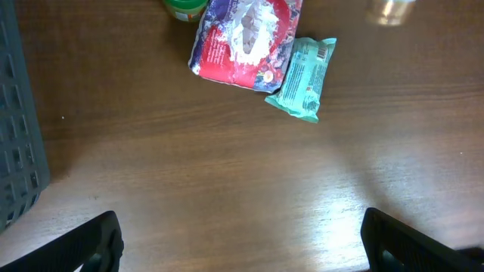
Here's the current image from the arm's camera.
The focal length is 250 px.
What vertical offset, in the gripper frame, lies between the green-lidded jar located at (x=190, y=13) and the gripper's approach axis? Answer in inches. Format: JSON Count down as positive.
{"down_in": -3.0}

How far sideways must you move the gripper to be aligned with the green-lidded jar located at (x=190, y=13)? Answer in inches. Format: JSON Use signs: + is right.
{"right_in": -2.6}

How far in front of the end effector tip, along its axis, is the green-lidded jar located at (x=190, y=13)? Answer in inches. Format: JSON
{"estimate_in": 10.9}

